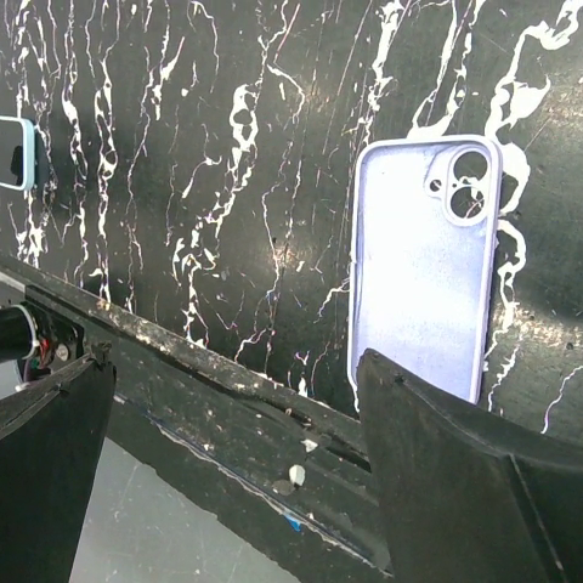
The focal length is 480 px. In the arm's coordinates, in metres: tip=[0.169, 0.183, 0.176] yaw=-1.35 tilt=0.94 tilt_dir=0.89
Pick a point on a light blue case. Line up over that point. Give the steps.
Light blue case: at (423, 258)
Where the gripper would land: (419, 294)
Error right in the picture ≈ 0.000 m
Error up in the picture ≈ 0.020 m
Picture right, in the arm's axes = (cos(yaw), sin(yaw)) = (cos(-1.35), sin(-1.35)) = (0.219, -0.976)
Picture up, in the arm's axes = (-sin(yaw), cos(yaw)) = (0.976, 0.219)
Move = error right × picture right + error up × picture up = 0.000 × (0.219, -0.976) + 0.020 × (0.976, 0.219) = (0.020, 0.004) m
New position = tip + move = (0.169, 0.183) + (0.020, 0.004) = (0.189, 0.187) m
Length of the move = √(0.020² + 0.004²) = 0.02040 m
Lined up before moving (within 0.02 m)? 0.02040 ≥ 0.02, so no
